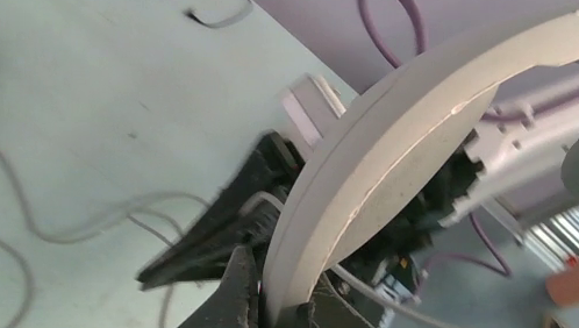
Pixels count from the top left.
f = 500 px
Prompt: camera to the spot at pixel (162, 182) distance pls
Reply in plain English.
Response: The depth of the spot at pixel (162, 182) is 24 inches.

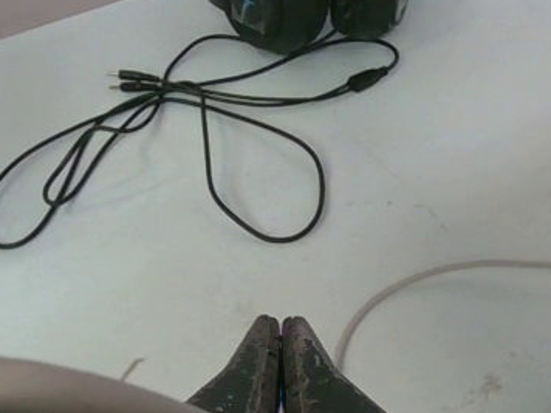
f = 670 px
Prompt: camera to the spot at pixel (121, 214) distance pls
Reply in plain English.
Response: The depth of the spot at pixel (121, 214) is 19 inches.

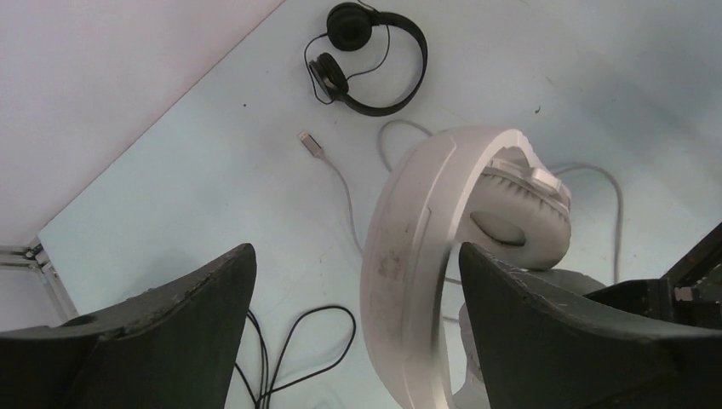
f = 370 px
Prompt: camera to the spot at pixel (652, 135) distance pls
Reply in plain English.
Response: The depth of the spot at pixel (652, 135) is 19 inches.

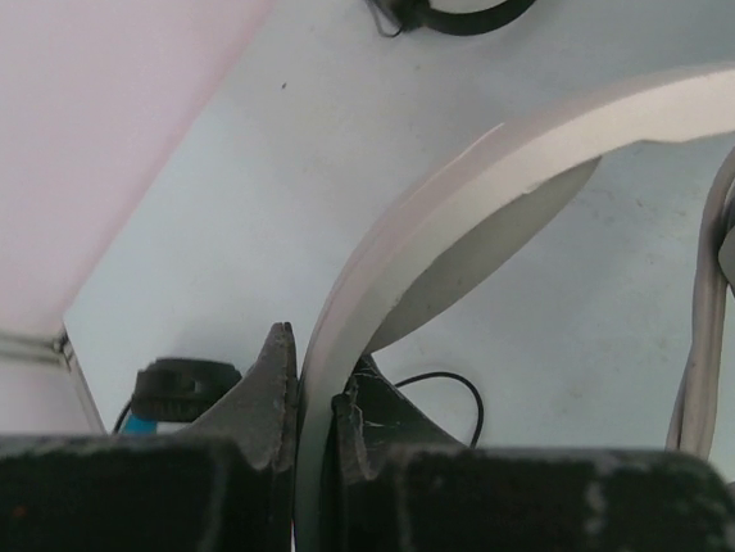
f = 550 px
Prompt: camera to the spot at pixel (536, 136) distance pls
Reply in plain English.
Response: The depth of the spot at pixel (536, 136) is 3 inches.

